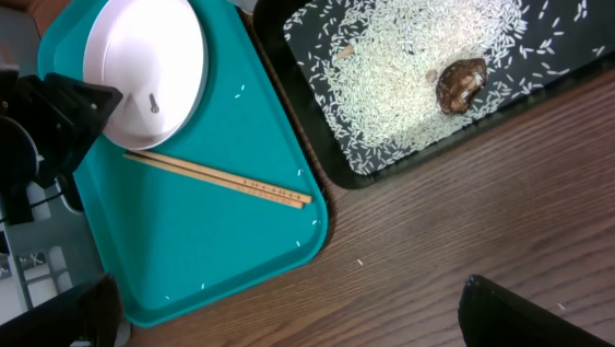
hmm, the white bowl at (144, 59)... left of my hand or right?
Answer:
left
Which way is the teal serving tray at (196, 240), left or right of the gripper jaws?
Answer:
left
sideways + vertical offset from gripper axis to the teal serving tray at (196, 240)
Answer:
left: 10.4 cm, down: 16.9 cm
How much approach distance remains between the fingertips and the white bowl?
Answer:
35.1 cm
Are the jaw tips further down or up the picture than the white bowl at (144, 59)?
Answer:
down
